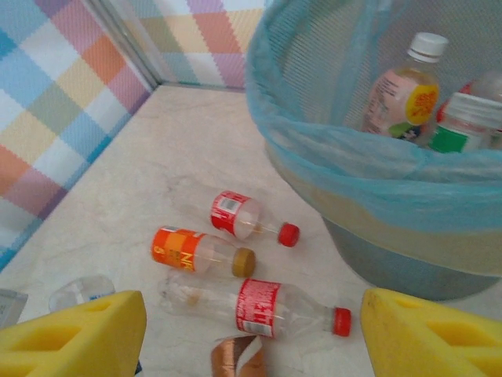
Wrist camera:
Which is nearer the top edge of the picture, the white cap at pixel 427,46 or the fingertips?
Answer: The white cap at pixel 427,46.
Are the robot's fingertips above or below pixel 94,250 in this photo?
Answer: Below.
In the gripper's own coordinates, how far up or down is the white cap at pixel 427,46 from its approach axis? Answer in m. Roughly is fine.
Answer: up: 0.07
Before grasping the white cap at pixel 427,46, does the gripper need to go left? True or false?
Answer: False.
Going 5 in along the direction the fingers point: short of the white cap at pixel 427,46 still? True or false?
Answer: True.
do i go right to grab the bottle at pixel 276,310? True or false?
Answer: True.
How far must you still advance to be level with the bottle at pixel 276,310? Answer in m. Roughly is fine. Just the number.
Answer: 0.18
